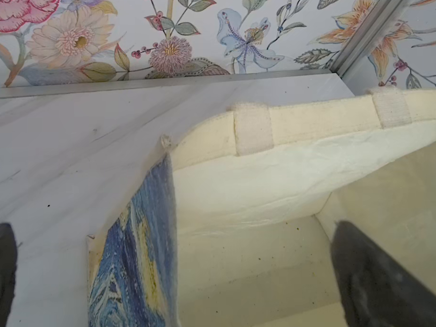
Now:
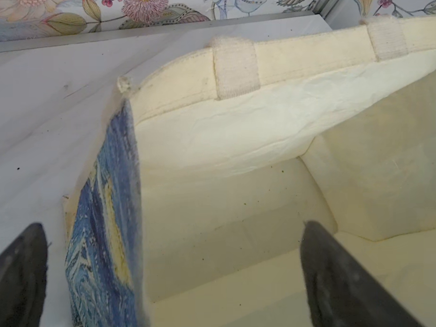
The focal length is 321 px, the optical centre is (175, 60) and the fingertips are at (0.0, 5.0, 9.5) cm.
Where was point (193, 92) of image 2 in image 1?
[216, 148]
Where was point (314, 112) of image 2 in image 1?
[322, 171]
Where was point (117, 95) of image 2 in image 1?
[160, 149]
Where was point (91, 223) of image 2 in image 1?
[121, 259]
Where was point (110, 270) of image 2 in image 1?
[140, 299]
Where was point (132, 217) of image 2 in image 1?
[169, 247]
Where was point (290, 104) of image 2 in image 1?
[300, 163]
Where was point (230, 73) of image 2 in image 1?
[248, 133]
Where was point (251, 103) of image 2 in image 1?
[265, 160]
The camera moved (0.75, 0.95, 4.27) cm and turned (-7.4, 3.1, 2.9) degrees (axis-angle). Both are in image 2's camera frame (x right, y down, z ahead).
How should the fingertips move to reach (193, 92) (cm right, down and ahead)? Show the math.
Match in image 1: (216, 148)
Lens distortion: small, but non-square pixels can throw off triangulation
Estimated depth ≈ 17.1 cm
Right of the camera = (x - centre x) · depth / focal length = (193 - 175) · 17.1 / 321 = 1.0 cm
Down from the camera = (y - centre y) · depth / focal length = (92 - 60) · 17.1 / 321 = 1.7 cm
From the fingertips = (right, down, depth) - fingertips = (1.0, 1.7, 17.1) - (0.0, 5.0, 9.5) = (1.0, -3.3, 7.6) cm
Between the fingers? no
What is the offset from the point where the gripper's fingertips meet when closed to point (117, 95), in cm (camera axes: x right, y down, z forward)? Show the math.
Match in image 1: (160, 149)
Lens distortion: small
With the camera's turn undone = (160, 149) rotated by (7.4, -3.1, -2.9) degrees = (147, 107)
Parallax in x = 147 - 117 = 30 px
Pixels from centre = 147 - 175 = -28 px
Depth = (focal length · move right - pixels from centre · move ahead) / parallax = (321 · 0.75 - (-28) · 4.27) / 30 = (240.75 - (-119.56)) / 30 = 360.31 / 30 = 12.0 cm
Right of the camera = (x - centre x) · depth / focal length = (117 - 175) · 12.0 / 321 = -2.2 cm
Down from the camera = (y - centre y) · depth / focal length = (95 - 60) · 12.0 / 321 = 1.3 cm
From the fingertips = (right, down, depth) - fingertips = (-2.2, 1.3, 12.0) - (0.0, 5.0, 9.5) = (-2.2, -3.7, 2.5) cm
Between the fingers? no
